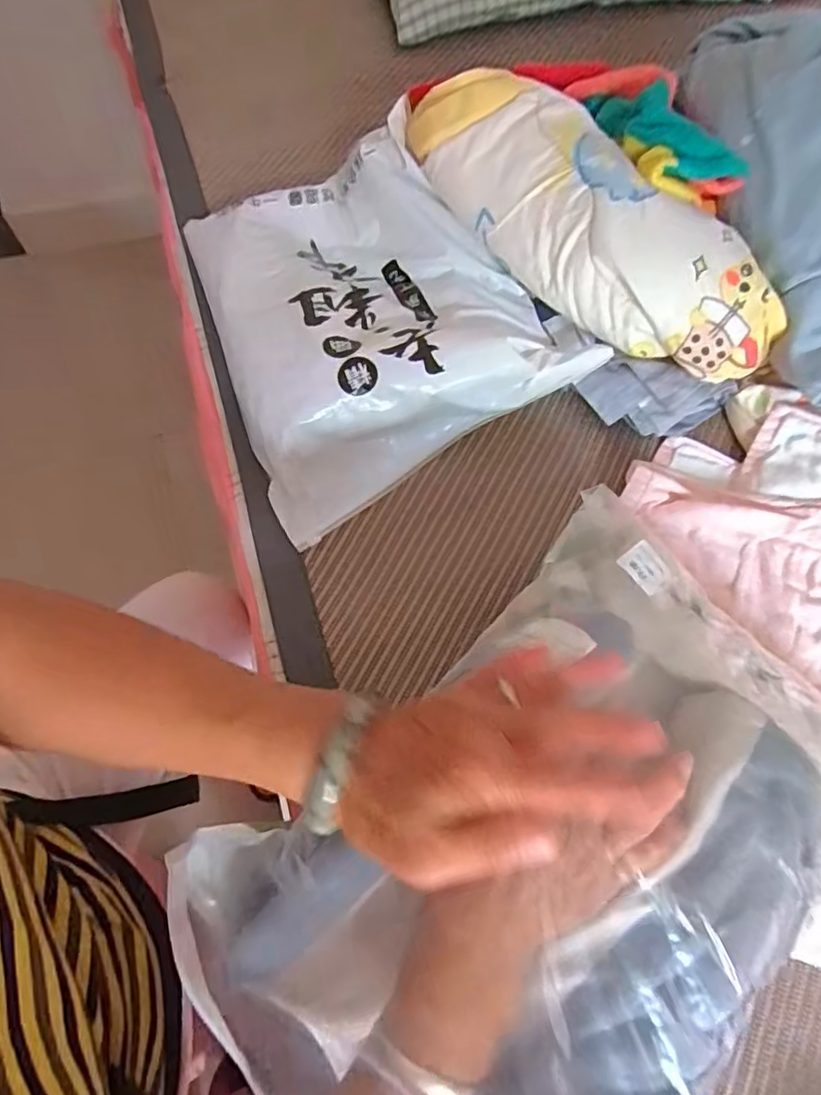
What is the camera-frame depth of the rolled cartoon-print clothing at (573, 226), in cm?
54.4
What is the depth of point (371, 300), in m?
0.539
